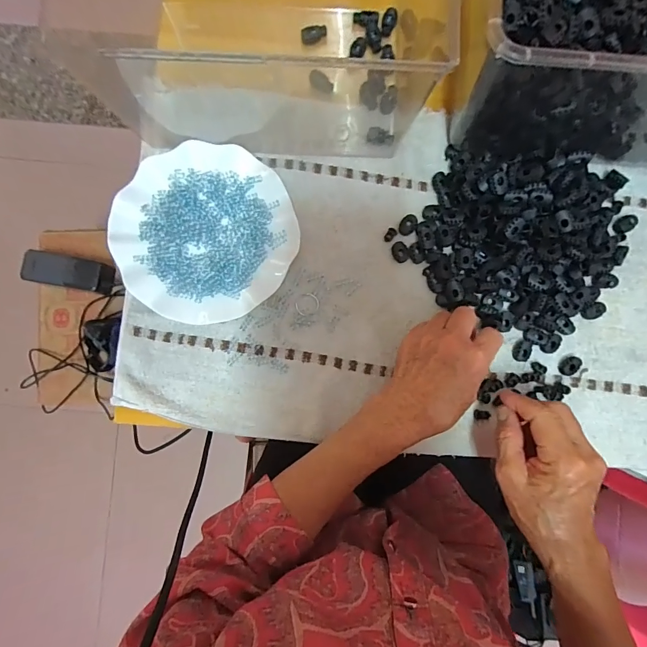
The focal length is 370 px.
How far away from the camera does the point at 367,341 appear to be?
1.306ft

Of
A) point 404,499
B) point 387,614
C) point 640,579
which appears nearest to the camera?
point 387,614

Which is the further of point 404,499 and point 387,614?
point 404,499

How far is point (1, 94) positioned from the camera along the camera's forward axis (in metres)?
0.944

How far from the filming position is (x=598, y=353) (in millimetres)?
395

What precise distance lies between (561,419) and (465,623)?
6.78 inches

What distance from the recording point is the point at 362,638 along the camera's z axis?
0.243 m

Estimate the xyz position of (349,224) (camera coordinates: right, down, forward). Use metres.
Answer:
(0.028, -0.106, 0.405)

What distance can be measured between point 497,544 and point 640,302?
1.029 feet

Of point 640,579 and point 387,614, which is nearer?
point 387,614

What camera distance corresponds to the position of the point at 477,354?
0.315 metres

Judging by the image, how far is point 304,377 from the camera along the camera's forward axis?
0.388 meters

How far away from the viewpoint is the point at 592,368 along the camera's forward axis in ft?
1.296

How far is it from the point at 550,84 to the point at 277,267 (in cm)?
28.3

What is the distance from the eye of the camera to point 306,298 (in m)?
0.399

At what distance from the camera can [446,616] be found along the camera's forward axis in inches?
10.49

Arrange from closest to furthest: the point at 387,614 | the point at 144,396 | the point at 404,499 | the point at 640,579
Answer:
the point at 387,614 < the point at 144,396 < the point at 404,499 < the point at 640,579

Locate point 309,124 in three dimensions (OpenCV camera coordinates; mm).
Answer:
(-16, -220, 421)

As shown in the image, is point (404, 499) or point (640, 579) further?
point (640, 579)

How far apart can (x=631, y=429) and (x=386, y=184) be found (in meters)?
0.365

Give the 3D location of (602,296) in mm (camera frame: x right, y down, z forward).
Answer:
(297, -28, 401)

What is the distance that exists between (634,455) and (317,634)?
1.219 feet

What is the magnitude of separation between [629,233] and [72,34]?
1.232 m
